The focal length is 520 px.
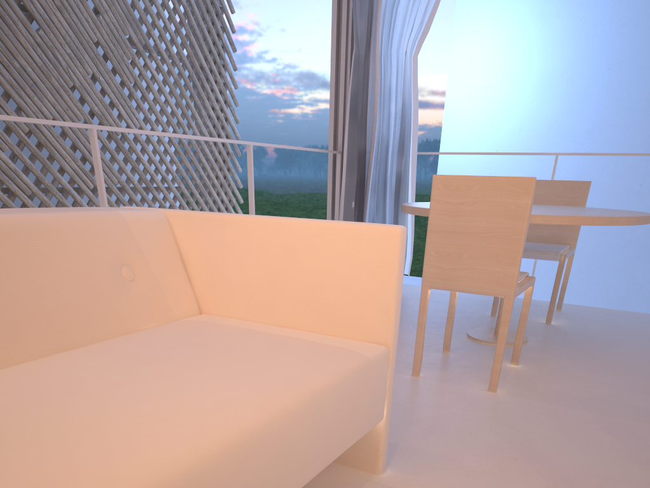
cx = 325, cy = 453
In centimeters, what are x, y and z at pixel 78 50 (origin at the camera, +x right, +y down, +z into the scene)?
(-129, -211, 273)

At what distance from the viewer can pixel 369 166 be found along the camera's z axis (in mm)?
1978

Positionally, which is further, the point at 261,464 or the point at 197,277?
the point at 197,277

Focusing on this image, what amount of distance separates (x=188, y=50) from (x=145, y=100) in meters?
0.57

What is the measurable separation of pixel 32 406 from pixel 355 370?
34 cm

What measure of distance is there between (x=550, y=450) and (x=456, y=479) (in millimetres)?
212

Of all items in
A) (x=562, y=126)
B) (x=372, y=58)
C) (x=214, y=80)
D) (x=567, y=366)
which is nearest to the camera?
(x=567, y=366)

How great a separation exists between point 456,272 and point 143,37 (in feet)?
10.5

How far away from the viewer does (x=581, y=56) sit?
6.29 m

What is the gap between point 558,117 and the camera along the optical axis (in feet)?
21.8

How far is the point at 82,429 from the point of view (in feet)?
1.38

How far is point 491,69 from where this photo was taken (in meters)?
6.78

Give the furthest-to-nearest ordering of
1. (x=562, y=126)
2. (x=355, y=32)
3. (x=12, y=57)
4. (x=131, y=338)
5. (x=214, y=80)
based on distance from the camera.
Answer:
(x=562, y=126), (x=214, y=80), (x=12, y=57), (x=355, y=32), (x=131, y=338)

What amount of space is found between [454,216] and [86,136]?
2747 mm

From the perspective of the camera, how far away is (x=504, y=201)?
0.96 meters

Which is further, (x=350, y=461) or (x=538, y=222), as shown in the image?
(x=538, y=222)

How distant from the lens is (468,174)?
7.40 m

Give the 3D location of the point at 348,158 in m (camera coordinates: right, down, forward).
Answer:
(0.08, -1.07, 1.89)

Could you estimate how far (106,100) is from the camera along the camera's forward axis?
415cm

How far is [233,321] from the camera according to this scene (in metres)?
0.78

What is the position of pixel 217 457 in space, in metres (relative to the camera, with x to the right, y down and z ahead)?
(-0.09, 0.00, 0.43)

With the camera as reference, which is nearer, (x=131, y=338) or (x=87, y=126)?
(x=131, y=338)

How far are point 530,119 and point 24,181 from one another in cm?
661
